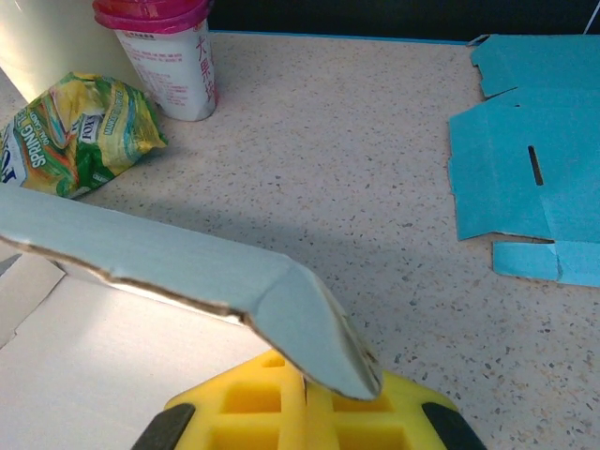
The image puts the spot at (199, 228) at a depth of 26.9 cm.
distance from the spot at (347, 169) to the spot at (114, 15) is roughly 21.5 cm
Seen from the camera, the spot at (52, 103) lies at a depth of 29.8 cm.
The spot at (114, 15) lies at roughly 27.8 cm from the camera.
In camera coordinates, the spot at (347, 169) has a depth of 29.9 cm.
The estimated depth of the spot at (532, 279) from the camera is 22.6 cm.
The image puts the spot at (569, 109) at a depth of 29.0 cm.
